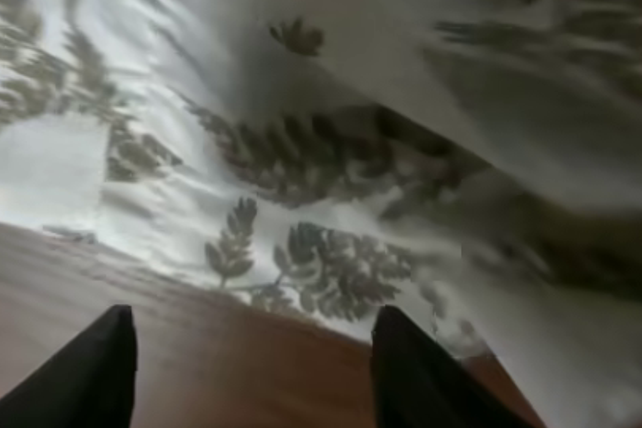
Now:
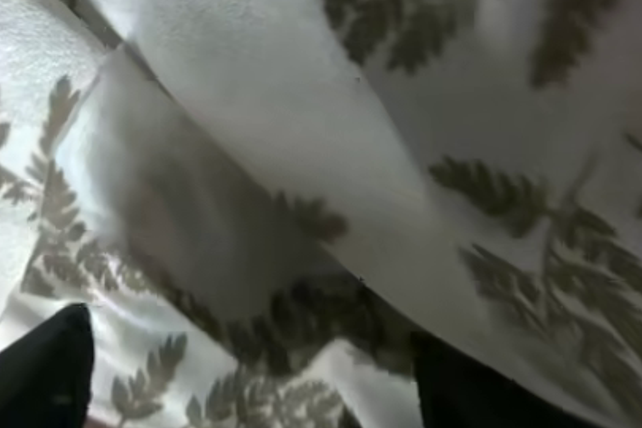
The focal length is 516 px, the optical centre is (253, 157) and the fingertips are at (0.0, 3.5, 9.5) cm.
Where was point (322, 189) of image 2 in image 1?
[294, 7]
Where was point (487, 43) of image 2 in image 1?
out of view
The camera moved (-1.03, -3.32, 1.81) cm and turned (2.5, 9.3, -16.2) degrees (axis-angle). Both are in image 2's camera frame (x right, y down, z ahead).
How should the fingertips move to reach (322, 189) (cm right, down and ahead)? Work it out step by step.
In image 1: (294, 7)
Lens distortion: small
Without the rotation = (294, 7) rotated by (-2.5, -9.3, 16.2) degrees = (248, 37)
Shift in y = 37 − 189 = -152 px
Pixels from centre = 37 − 157 = -120 px
Depth = (focal length × move down − pixels from centre × move ahead) / shift = (516 × (-3.32) − (-120) × 1.81) / (-152) = (-1713.12 − (-217.2)) / (-152) = -1495.92 / (-152) = 9.8 cm
Right of the camera = (x − centre x) × depth / focal length = (322 − 253) × 9.8 / 516 = 1.3 cm
Down from the camera = (y − centre y) × depth / focal length = (189 − 157) × 9.8 / 516 = 0.6 cm
From the fingertips = (right, down, depth) − fingertips = (1.3, 0.6, 9.8) − (0.0, 3.5, 9.5) = (1.3, -2.9, 0.3) cm
Would closing now pinch that exact spot? no
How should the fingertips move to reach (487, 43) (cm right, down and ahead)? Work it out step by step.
In image 1: out of view, so can't triangulate
Estimated depth ≈ 10.2 cm
Right of the camera = (x − centre x) × depth / focal length = (487 − 253) × 10.2 / 516 = 4.6 cm
Down from the camera = (y − centre y) × depth / focal length = (43 − 157) × 10.2 / 516 = -2.3 cm
From the fingertips = (right, down, depth) − fingertips = (4.6, -2.3, 10.2) − (0.0, 3.5, 9.5) = (4.6, -5.8, 0.7) cm
Would closing now pinch that exact spot? no
